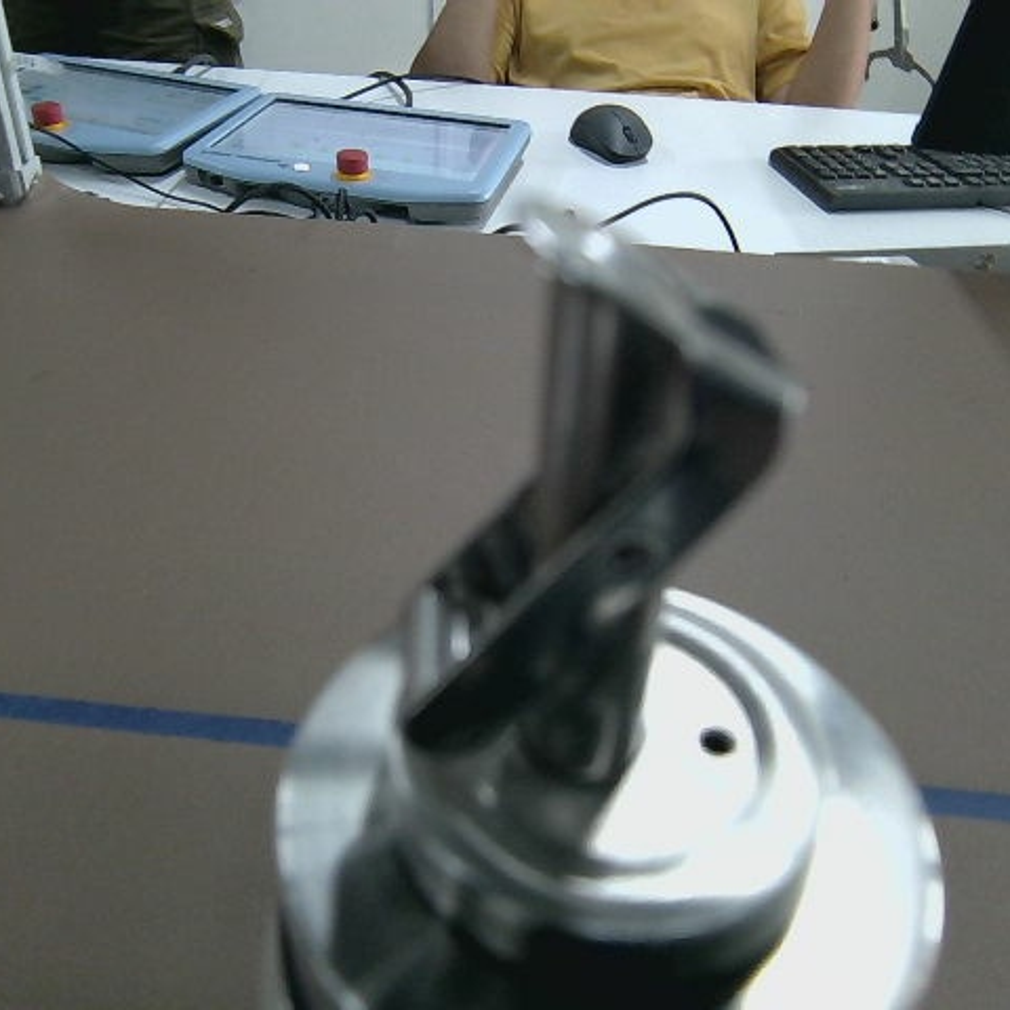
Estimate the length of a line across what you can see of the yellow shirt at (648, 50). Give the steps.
Actual span ≈ 43.7 cm
Edges: (495, 50), (804, 50)
Apparent span = 804 − 495 = 309 px
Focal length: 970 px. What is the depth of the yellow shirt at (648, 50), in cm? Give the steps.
Depth = focal length × actual span / apparent span = 970 × 43.7 / 309 = 137.2 cm
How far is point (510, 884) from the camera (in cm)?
13.7
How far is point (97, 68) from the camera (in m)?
1.104
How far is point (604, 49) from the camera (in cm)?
130.9
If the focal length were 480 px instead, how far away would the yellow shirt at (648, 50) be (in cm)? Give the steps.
Depth = focal length × actual span / apparent span = 480 × 43.7 / 309 = 67.9 cm
